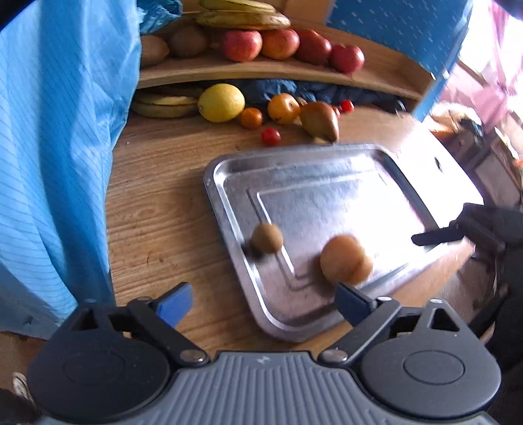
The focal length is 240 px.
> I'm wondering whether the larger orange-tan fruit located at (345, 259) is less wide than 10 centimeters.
yes
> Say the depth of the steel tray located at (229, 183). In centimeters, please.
26.2 centimeters
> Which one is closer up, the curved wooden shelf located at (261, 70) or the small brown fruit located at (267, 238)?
the small brown fruit
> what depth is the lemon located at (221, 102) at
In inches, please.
10.9 inches
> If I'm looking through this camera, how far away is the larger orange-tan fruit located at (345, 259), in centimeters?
20.1 centimeters
